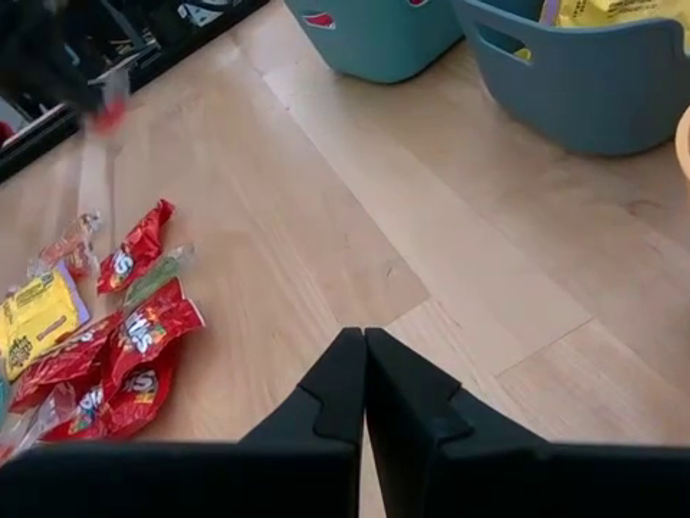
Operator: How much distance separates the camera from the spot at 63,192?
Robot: 20.4in
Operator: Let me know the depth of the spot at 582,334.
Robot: 7.5in
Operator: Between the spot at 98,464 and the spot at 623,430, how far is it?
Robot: 7.1in
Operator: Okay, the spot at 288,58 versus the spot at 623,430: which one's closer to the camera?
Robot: The spot at 623,430
